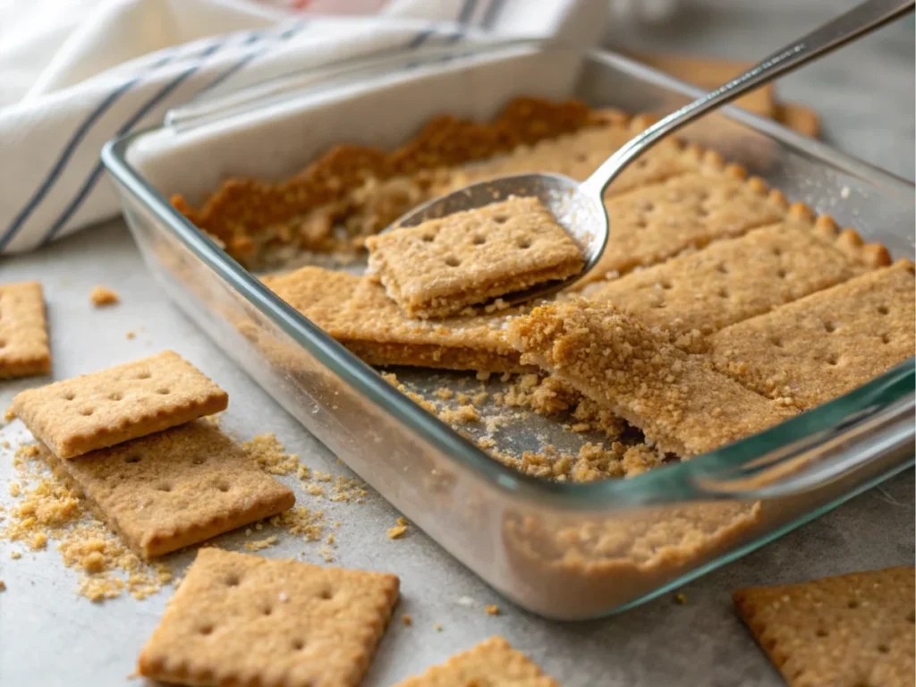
### Range to the spoon bowl in centimetres? Round it.
Measured from the camera, the spoon bowl is 49 cm away.

### Hey, how wide's the spoon bowl in centimetres? Round it.
The spoon bowl is approximately 4 cm in width.

### distance from camera to the graham cracker at (742, 276) in centimetres? Round it.
The z-distance from the camera to the graham cracker at (742, 276) is 47 cm.

